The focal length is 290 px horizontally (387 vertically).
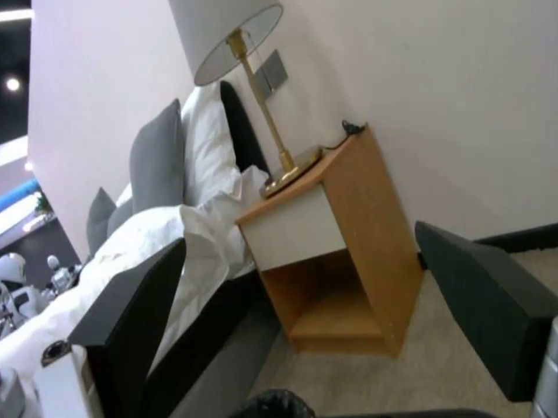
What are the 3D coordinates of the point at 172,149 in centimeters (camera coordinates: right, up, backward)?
(-41.4, 17.5, -111.3)

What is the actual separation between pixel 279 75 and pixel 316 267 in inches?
23.16

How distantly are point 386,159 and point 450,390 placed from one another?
1.726ft

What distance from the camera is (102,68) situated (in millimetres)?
1703

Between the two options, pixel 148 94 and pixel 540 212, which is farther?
pixel 148 94

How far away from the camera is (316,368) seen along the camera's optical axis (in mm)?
932

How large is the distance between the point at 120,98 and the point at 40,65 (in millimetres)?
1038

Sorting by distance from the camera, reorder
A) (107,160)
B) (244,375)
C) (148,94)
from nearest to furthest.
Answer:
1. (244,375)
2. (148,94)
3. (107,160)

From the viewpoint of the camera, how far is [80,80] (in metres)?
1.901

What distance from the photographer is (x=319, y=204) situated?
73.6 cm

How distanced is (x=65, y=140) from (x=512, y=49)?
114.82 inches

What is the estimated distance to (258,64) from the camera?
111.7cm

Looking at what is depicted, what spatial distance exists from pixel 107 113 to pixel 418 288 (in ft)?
6.340

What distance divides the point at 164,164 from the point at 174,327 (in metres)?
0.495

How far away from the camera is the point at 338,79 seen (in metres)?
0.945

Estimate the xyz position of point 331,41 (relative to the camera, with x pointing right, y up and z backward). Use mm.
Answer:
(168, 402, -912)

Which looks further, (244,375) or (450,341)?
(244,375)

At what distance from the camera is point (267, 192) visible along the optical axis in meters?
0.882

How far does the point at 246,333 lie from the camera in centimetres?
107.0

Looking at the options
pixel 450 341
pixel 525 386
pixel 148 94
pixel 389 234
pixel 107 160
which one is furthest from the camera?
pixel 107 160

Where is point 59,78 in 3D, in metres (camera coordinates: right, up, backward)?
(-1.585, 0.710, -2.054)

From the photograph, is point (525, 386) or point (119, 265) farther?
point (119, 265)

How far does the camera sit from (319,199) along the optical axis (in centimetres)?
73.0
